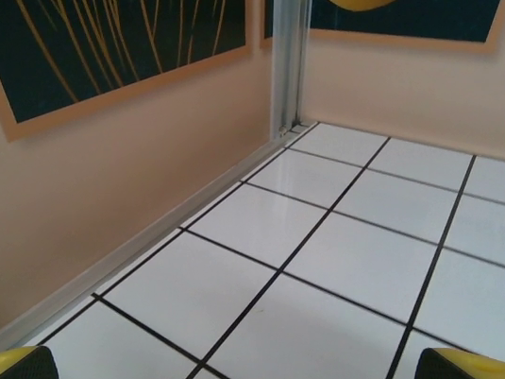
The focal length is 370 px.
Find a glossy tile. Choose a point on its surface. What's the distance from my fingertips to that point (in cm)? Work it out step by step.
Where the fingertips would meet: at (236, 365), depth ≈ 9.4 cm
Glossy tile: at (376, 267), depth ≈ 29.8 cm
Forward = object depth - fingertip depth = 29.8 - 9.4 = 20.4 cm
Right of the fingertips ≈ 11.5 cm
Down from the fingertips ≈ -0.4 cm
Distance = √(forward² + right² + down²) = √(20.4² + 11.5² + (-0.4)²) = 23.4 cm
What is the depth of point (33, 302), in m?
0.319
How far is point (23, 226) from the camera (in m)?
0.291
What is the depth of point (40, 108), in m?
0.281
